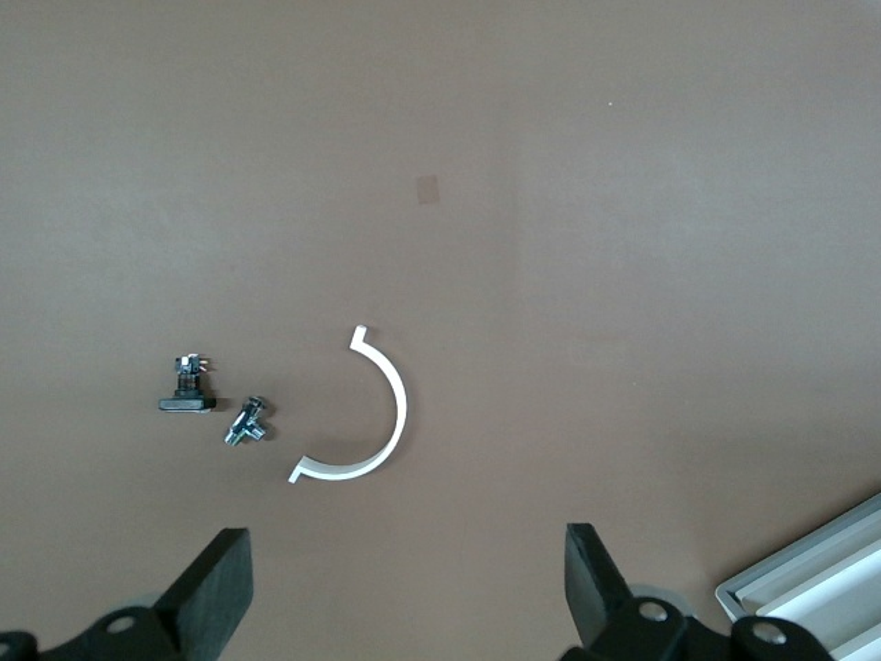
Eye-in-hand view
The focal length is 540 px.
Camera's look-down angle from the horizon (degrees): 84
